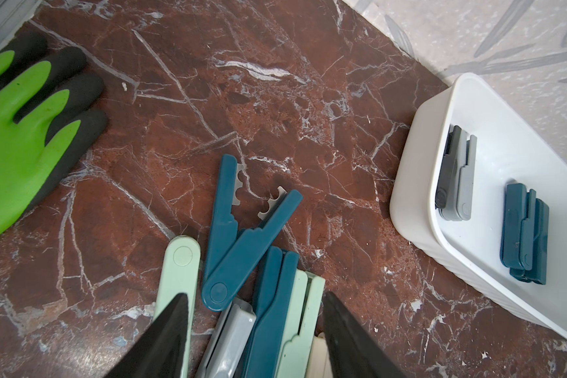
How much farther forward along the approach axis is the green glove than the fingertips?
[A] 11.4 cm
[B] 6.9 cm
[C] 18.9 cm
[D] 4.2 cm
A
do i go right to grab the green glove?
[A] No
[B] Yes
A
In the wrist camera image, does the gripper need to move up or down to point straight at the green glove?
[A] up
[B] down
A
